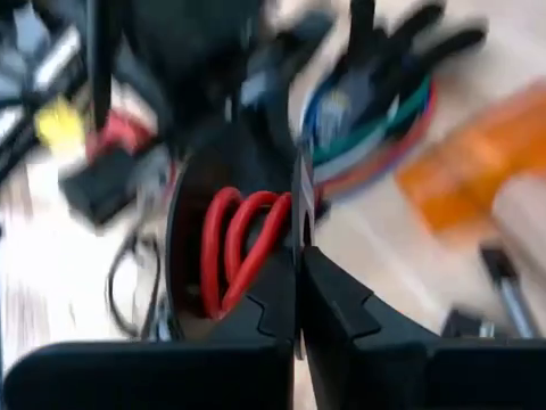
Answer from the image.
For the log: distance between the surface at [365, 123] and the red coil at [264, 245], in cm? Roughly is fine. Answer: 20cm
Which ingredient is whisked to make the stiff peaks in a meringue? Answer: Egg whites
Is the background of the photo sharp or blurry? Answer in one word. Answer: Blurry
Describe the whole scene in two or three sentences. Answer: A black gripper is seen up close with a looped red cable at its jaws. Behind it, a pale surface is cluttered with dark items, bundles of coloured cables and a bright orange object. Most of the background is out of focus.
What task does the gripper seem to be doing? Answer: Handling or sorting cables
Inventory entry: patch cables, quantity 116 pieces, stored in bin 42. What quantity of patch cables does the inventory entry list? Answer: 116 pieces
